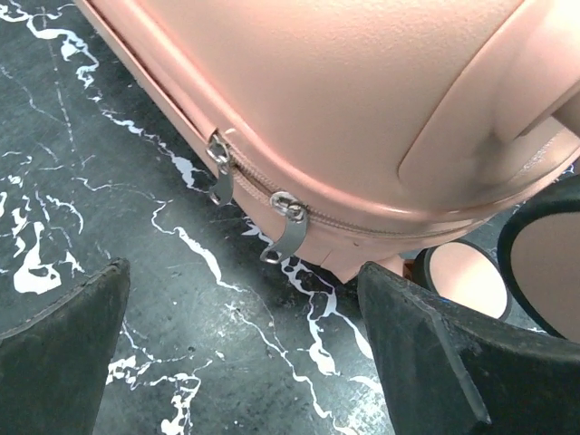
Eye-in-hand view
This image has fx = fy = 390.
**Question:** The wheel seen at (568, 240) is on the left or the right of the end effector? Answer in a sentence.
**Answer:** Relative to the end effector, the wheel seen at (568, 240) falls on the right.

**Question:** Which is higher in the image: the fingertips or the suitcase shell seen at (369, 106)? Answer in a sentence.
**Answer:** In the image, the suitcase shell seen at (369, 106) appears higher than the fingertips.

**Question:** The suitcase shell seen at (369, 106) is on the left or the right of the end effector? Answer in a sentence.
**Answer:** Relative to the end effector, the suitcase shell seen at (369, 106) falls on the right.

